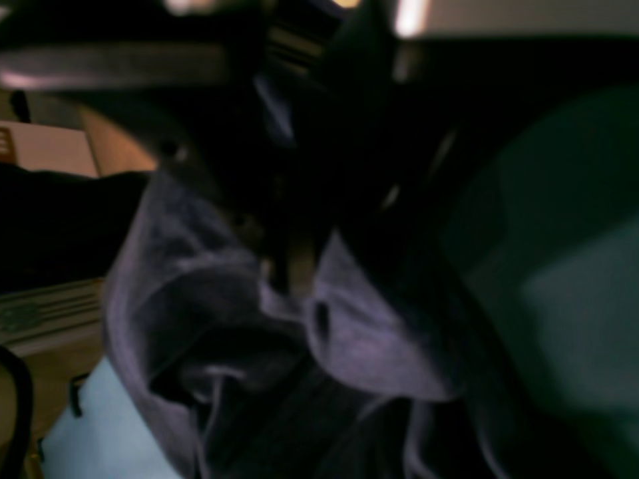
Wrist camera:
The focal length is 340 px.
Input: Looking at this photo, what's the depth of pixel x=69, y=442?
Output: 682 mm, roughly.
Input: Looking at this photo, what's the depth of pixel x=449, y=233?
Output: 129 mm, roughly.
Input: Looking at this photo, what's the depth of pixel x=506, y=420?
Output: 114 mm, roughly.
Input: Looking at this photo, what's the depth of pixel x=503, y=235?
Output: 117 mm, roughly.
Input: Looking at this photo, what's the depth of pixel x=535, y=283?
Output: 113 mm, roughly.
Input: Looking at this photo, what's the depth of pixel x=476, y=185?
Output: 121 mm, roughly.
